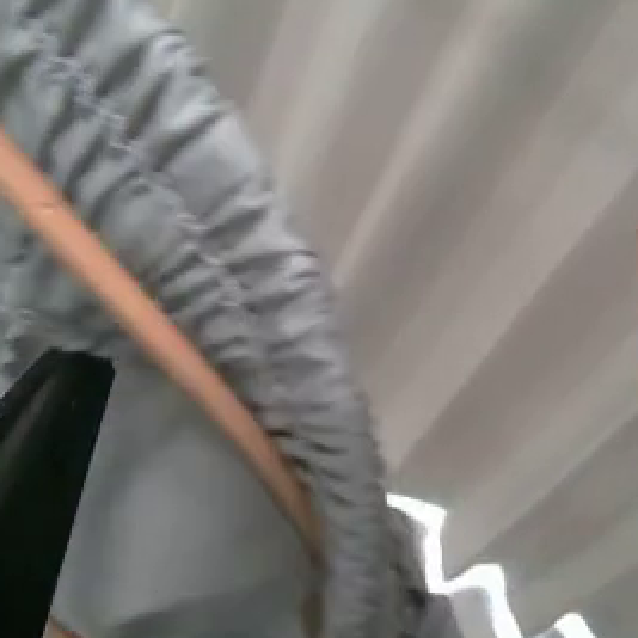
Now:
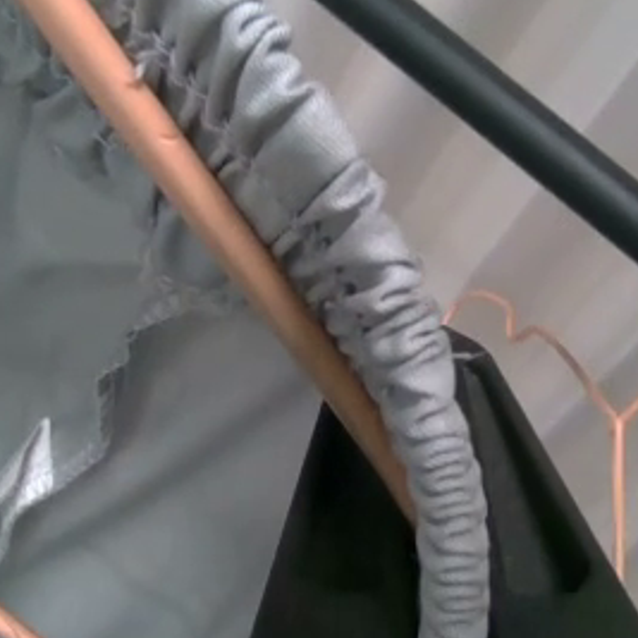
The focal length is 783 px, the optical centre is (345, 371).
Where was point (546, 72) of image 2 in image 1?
out of view
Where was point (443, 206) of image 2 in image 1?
[615, 72]
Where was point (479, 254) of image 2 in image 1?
out of view
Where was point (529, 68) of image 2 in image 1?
out of view
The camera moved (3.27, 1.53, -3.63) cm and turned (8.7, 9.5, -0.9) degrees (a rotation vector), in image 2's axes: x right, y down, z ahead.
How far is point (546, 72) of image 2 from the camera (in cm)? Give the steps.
Match in image 1: out of view, so can't triangulate
Depth by eye: about 88.3 cm
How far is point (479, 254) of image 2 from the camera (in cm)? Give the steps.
Match in image 1: out of view, so can't triangulate
Depth by eye: about 99.6 cm
